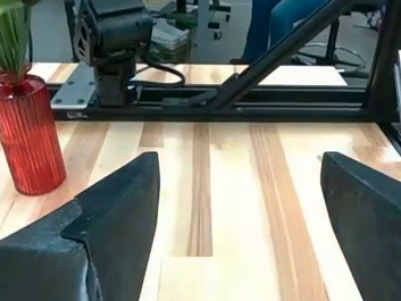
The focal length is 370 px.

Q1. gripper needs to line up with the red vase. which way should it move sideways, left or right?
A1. left

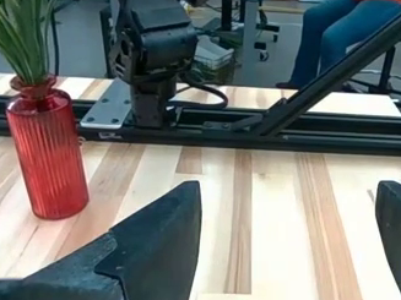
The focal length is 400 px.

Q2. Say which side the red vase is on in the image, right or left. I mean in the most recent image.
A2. left

